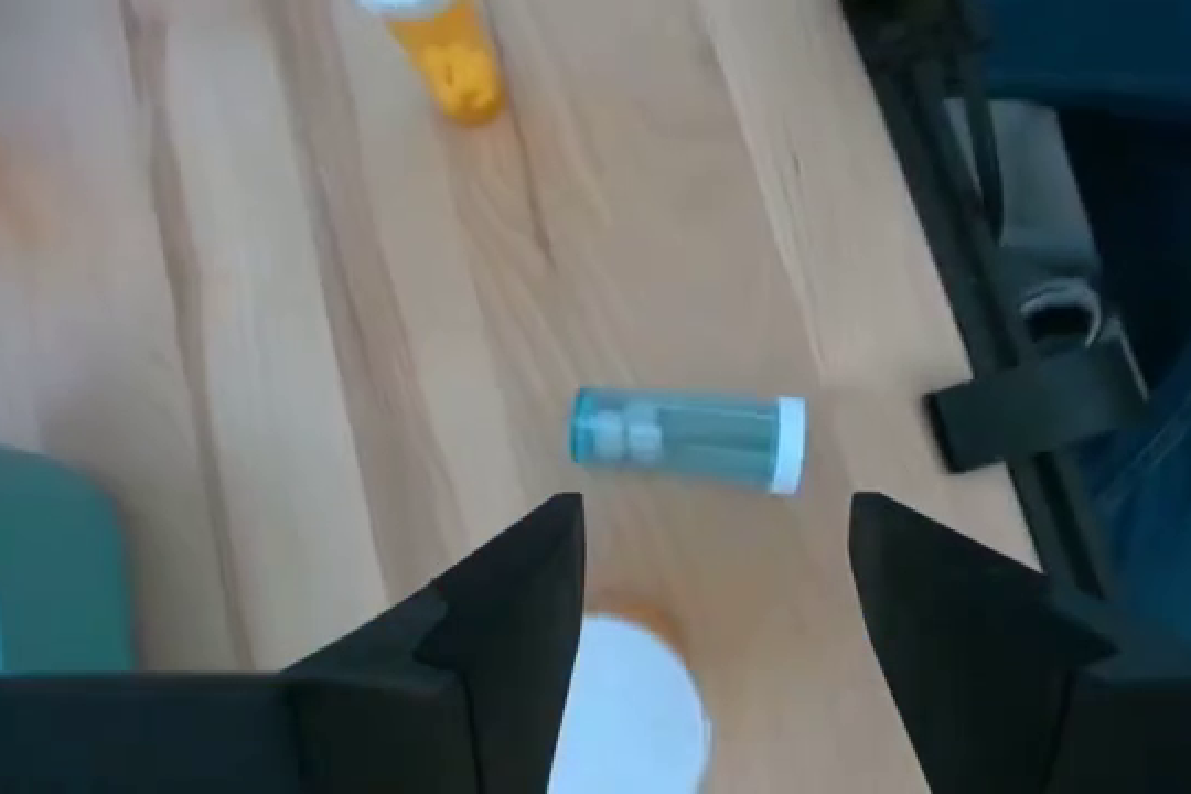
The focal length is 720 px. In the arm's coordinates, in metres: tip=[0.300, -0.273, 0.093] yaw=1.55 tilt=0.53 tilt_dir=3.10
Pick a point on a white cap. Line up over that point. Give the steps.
White cap: at (790, 453)
Going straight down, the gripper lands at: (689, 532)
Error right in the picture ≈ 0.026 m
Error up in the picture ≈ 0.021 m
Picture right, in the arm's axes = (cos(yaw), sin(yaw)) = (cos(1.55), sin(1.55)) = (0.021, 1.000)
Picture up, in the arm's axes = (-sin(yaw), cos(yaw)) = (-1.000, 0.021)
Move = error right × picture right + error up × picture up = 0.026 × (0.021, 1.000) + 0.021 × (-1.000, 0.021) = (-0.020, 0.026) m
Target = tip + move = (0.300, -0.273) + (-0.020, 0.026) = (0.280, -0.247) m
Distance to move = √((-0.020)² + 0.026²) = 0.033 m
Lined up before the move (within 0.02 m)? 0.033 ≥ 0.02, so no
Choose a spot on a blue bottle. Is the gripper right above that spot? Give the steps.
Blue bottle: at (717, 437)
Going straight down, the gripper lands at: (689, 532)
Error right in the picture ≈ 0.006 m
Error up in the picture ≈ 0.024 m
Picture right, in the arm's axes = (cos(yaw), sin(yaw)) = (cos(1.55), sin(1.55)) = (0.021, 1.000)
Picture up, in the arm's axes = (-sin(yaw), cos(yaw)) = (-1.000, 0.021)
Move = error right × picture right + error up × picture up = 0.006 × (0.021, 1.000) + 0.024 × (-1.000, 0.021) = (-0.024, 0.007) m
Target = tip + move = (0.300, -0.273) + (-0.024, 0.007) = (0.276, -0.266) m
Distance to move = √((-0.024)² + 0.007²) = 0.025 m
Lined up (within 0.02 m)? 0.025 ≥ 0.02, so no
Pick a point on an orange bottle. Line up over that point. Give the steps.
Orange bottle: at (466, 84)
Going straight down, the gripper lands at: (689, 532)
Error right in the picture ≈ -0.066 m
Error up in the picture ≈ 0.132 m
Picture right, in the arm's axes = (cos(yaw), sin(yaw)) = (cos(1.55), sin(1.55)) = (0.021, 1.000)
Picture up, in the arm's axes = (-sin(yaw), cos(yaw)) = (-1.000, 0.021)
Move = error right × picture right + error up × picture up = -0.066 × (0.021, 1.000) + 0.132 × (-1.000, 0.021) = (-0.133, -0.063) m
Target = tip + move = (0.300, -0.273) + (-0.133, -0.063) = (0.167, -0.336) m
Distance to move = √((-0.133)² + (-0.063)²) = 0.147 m
Lined up before the move (within 0.02 m)? 0.147 ≥ 0.02, so no
